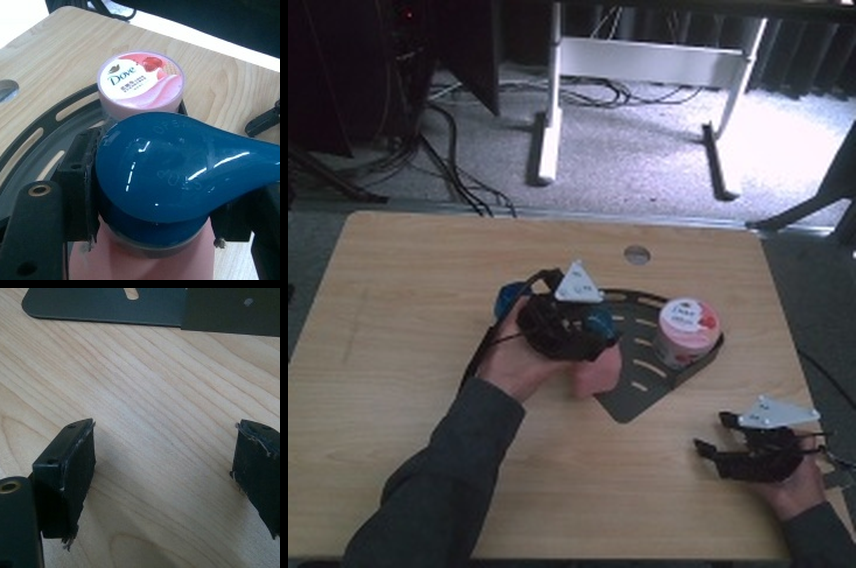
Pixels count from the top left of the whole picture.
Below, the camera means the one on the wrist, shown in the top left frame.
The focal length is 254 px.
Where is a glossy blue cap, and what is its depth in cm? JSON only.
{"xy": [182, 169], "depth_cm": 7.4}
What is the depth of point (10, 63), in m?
0.41
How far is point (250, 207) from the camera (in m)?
0.08
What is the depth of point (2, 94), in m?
0.37
